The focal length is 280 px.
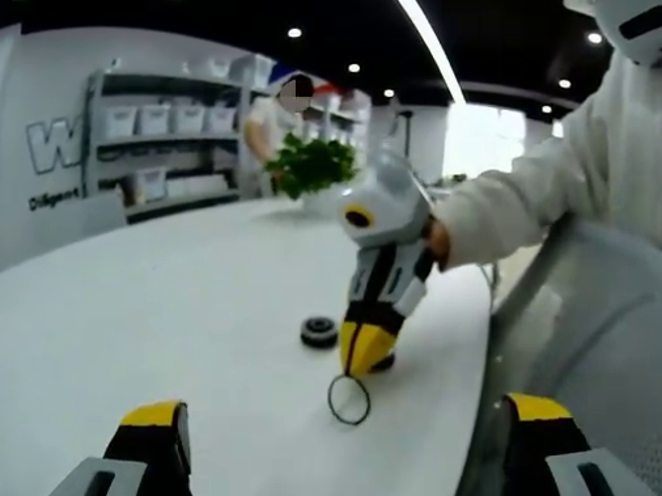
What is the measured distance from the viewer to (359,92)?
4.24 meters

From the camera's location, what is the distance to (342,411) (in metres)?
0.20

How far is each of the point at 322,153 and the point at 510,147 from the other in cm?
494.8

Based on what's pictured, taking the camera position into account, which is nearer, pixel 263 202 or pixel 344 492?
pixel 344 492

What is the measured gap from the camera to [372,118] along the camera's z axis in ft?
16.96

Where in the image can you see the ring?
[348,401]

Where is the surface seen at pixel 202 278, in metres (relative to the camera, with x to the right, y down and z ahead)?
(-0.228, 0.049, 0.453)

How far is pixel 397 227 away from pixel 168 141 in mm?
2474

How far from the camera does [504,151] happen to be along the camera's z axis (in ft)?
13.95

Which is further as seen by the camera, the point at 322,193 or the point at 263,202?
the point at 263,202

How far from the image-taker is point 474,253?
0.27 metres

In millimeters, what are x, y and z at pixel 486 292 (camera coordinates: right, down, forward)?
(278, 75, 440)

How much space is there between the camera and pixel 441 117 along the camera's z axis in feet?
15.64

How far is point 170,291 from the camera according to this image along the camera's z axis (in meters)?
0.40

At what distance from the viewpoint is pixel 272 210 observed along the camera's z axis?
45.04 inches

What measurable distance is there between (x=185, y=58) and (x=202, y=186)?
4.892ft

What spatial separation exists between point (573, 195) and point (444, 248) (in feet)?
0.68

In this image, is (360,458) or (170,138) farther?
(170,138)
